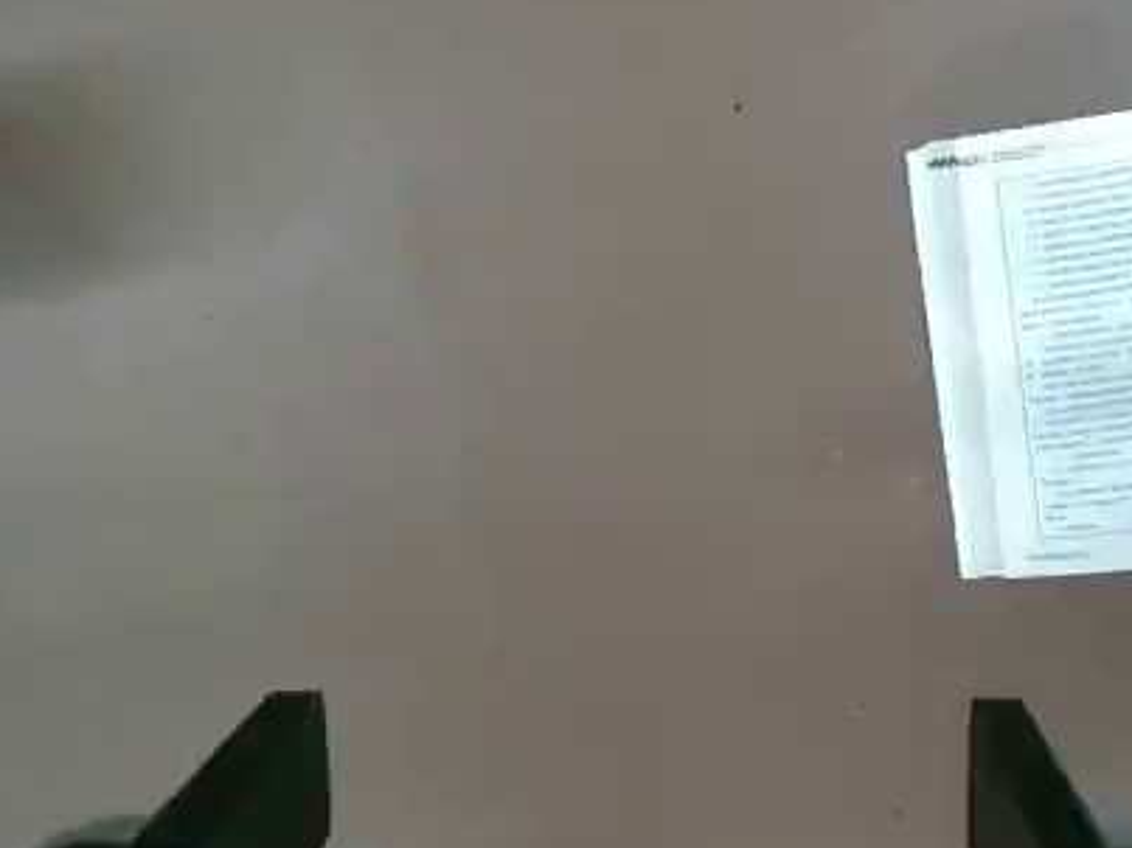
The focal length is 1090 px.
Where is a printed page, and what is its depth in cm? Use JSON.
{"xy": [1074, 237], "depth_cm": 55.1}
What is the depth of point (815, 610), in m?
0.61
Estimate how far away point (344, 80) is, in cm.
56.3
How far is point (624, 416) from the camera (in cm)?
59.0
